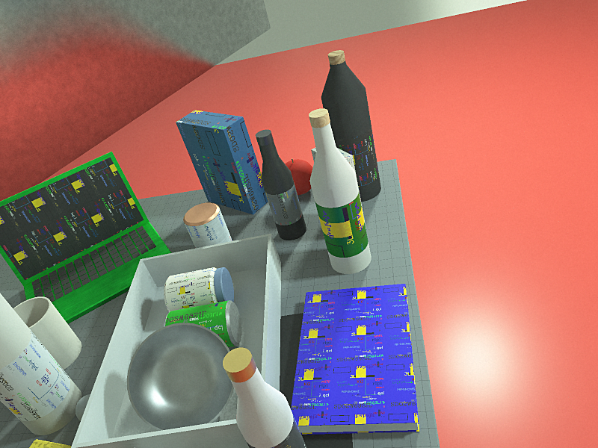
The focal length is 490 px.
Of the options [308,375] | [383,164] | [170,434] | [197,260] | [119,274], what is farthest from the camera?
[383,164]

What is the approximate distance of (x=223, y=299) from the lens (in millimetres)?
846

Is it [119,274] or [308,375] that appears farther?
[119,274]

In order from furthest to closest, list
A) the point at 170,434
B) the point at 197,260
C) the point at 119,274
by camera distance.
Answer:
1. the point at 119,274
2. the point at 197,260
3. the point at 170,434

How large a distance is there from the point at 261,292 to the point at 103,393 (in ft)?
1.010

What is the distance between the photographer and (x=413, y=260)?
2157mm

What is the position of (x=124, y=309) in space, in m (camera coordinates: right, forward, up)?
(-0.297, 0.840, -0.146)

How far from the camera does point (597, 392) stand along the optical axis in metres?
1.512

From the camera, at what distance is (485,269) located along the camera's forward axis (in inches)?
79.38

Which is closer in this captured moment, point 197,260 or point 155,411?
point 155,411

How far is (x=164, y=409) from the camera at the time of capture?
28.50 inches

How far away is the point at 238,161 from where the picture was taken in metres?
1.046

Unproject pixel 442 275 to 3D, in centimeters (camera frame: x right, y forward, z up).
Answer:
(59.6, 204.4, -21.5)

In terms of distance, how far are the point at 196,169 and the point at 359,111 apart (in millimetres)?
421

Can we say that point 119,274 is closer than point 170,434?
No

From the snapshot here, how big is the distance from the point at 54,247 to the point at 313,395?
28.35 inches

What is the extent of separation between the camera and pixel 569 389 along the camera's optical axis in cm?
154.0

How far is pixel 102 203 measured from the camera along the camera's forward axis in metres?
1.118

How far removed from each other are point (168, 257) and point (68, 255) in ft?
1.057

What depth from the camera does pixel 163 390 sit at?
73.8cm

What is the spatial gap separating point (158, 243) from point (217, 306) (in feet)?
1.191

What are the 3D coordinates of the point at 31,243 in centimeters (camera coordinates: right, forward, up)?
(-58.0, 107.0, -4.1)

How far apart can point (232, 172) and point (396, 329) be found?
20.17 inches
